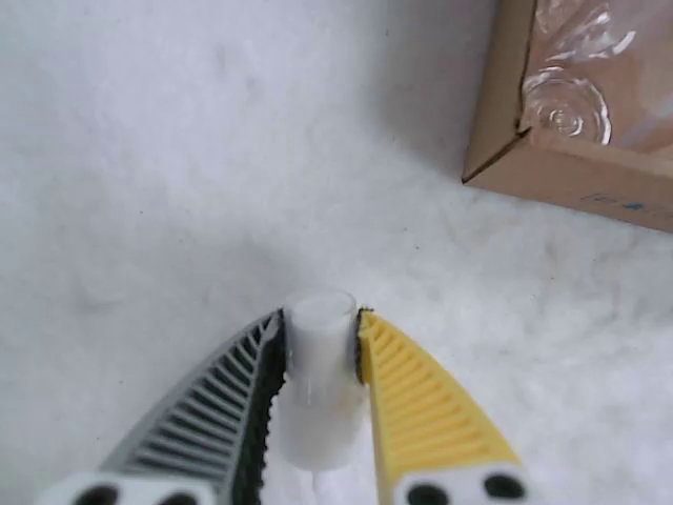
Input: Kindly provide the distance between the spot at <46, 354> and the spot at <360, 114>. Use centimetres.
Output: 13.8 cm.
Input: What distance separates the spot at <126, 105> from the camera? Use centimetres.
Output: 17.5 cm.
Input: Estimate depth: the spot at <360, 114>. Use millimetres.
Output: 170 mm.
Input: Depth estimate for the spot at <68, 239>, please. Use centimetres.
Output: 17.0 cm.
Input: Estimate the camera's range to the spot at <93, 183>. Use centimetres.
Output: 17.2 cm.
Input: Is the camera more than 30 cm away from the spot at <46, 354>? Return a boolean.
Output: False
